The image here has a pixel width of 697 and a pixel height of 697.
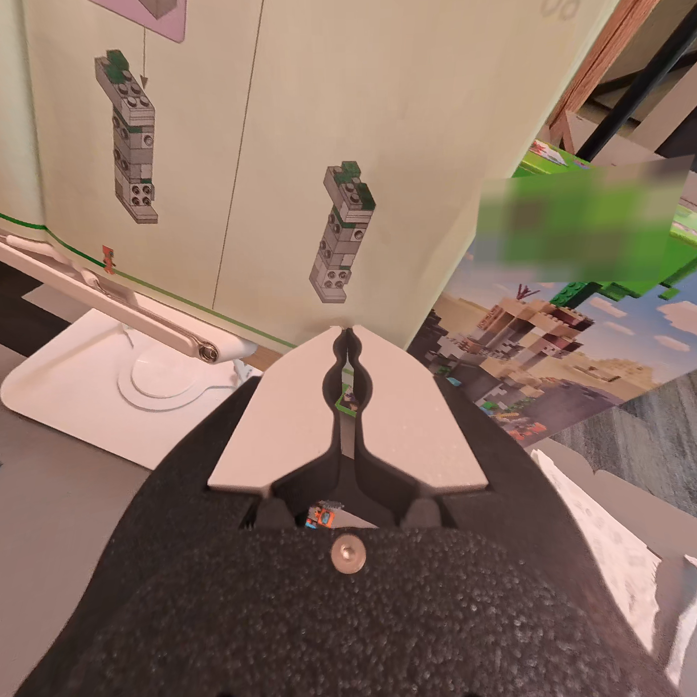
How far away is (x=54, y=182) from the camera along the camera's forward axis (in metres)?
0.13

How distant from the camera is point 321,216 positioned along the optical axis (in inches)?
4.56

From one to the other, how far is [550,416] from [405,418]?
229 mm

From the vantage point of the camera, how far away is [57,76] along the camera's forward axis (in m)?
0.11

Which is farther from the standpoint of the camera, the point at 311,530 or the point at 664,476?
the point at 664,476

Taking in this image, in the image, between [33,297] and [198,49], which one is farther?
[33,297]

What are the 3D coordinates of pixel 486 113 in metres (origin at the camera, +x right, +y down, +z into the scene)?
(0.044, -0.075, 0.093)

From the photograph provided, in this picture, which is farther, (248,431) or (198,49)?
(198,49)

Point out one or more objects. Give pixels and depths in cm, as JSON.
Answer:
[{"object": "Lego box", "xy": [528, 358], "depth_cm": 21.2}, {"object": "booklet", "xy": [301, 113], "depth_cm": 10.1}]

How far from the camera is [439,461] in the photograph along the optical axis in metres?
0.07

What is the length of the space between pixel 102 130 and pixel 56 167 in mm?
34

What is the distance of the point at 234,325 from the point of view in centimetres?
14.7

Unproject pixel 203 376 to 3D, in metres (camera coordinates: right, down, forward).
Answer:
(-0.152, 0.029, 0.306)

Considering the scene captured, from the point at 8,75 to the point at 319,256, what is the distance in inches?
5.43

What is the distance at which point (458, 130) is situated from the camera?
0.315ft

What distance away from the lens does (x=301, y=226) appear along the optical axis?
119 mm

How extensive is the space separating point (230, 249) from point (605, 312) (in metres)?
0.21

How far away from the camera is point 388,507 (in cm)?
7.4
